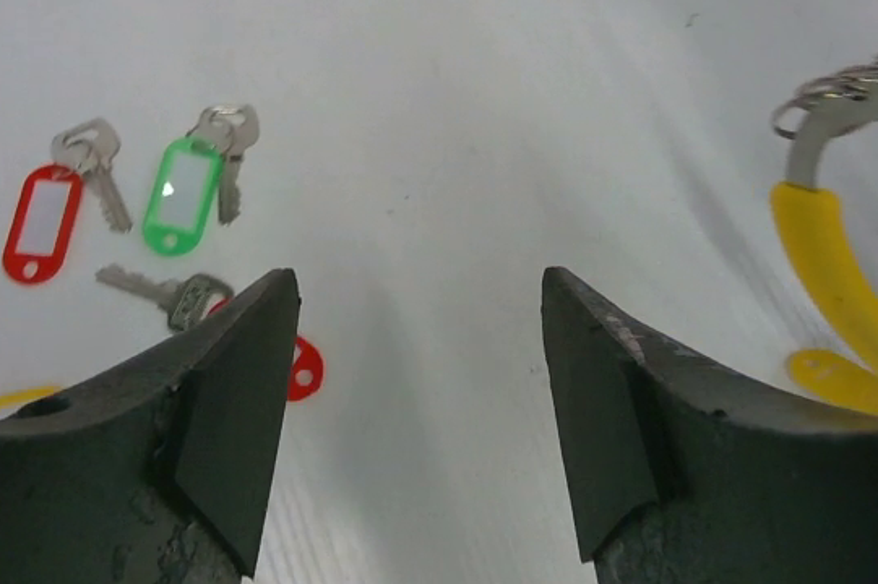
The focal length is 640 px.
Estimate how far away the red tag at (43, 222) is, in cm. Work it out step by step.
Actual span ≈ 4.8 cm
Edges: (25, 284), (60, 166)
Apparent span = √((60 − 25)² + (284 − 166)²) = 123 px
Distance = focal length × actual span / apparent span = 640 × 4.8 / 123 = 25.0 cm
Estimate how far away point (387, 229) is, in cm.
24.8
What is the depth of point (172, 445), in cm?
7.6
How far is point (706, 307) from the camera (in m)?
0.242
